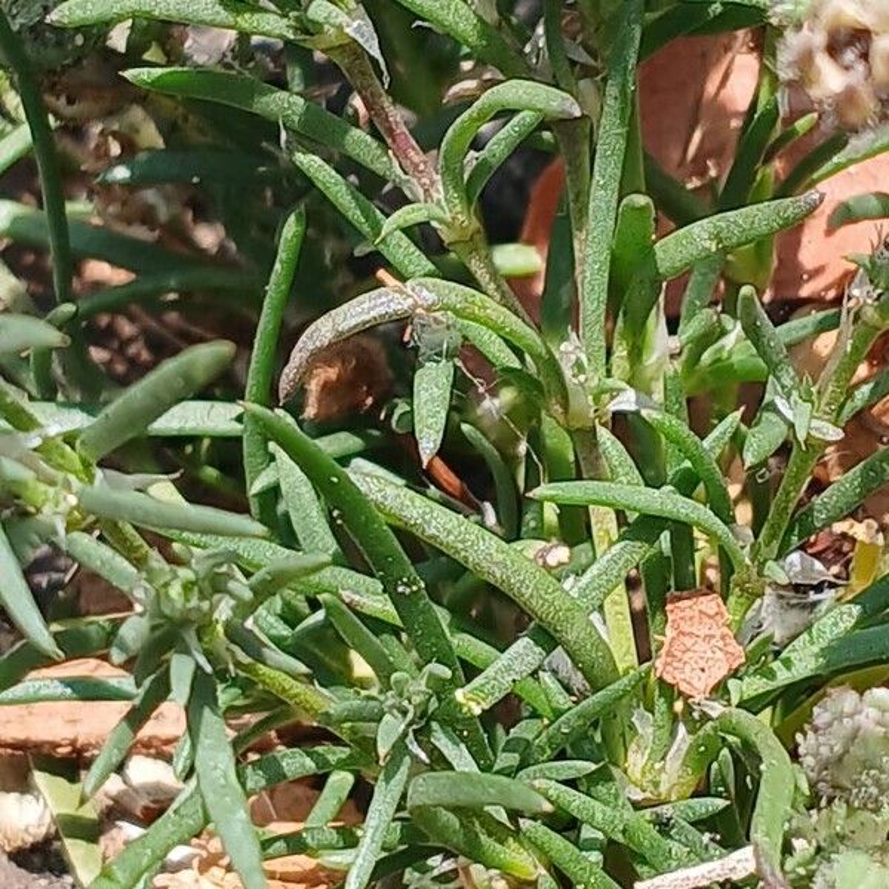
<question>How far back from the lens is the spot at pixel x=31, y=463 (centimetres)? Number only.</question>
<answer>12.6</answer>
<question>How far away from the viewer does the plant stem at pixel x=602, y=545 sit (centimetres)? Number only.</question>
<answer>16.2</answer>
<question>What is the depth value of the spot at pixel x=366, y=365 (centimetres)? Number only.</question>
<answer>18.1</answer>
<question>quick q: the narrow green leaf at pixel x=377, y=556 under 6.4 cm from the cam? Yes or no?</question>
<answer>No.</answer>
<question>Compute the depth of the spot at pixel x=264, y=482 in camera coordinates. Use centimetres. Number only.</question>
<answer>16.5</answer>
<question>How far is the plant stem at pixel x=602, y=545 from the dried plant debris at pixel x=698, y=645 (centimetres)? Number only.</question>
<answer>1.0</answer>
<question>At what distance from the camera does the dried plant debris at pixel x=698, y=645 appear (centimetres)? Number only.</question>
<answer>15.6</answer>
